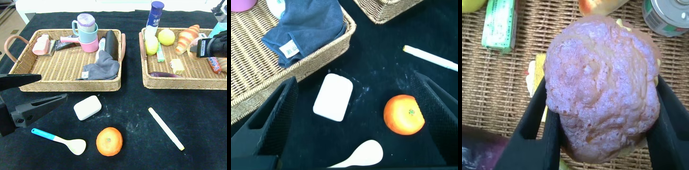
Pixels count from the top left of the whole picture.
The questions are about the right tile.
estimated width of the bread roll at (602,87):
0.043 metres
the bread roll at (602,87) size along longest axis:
0.063 metres
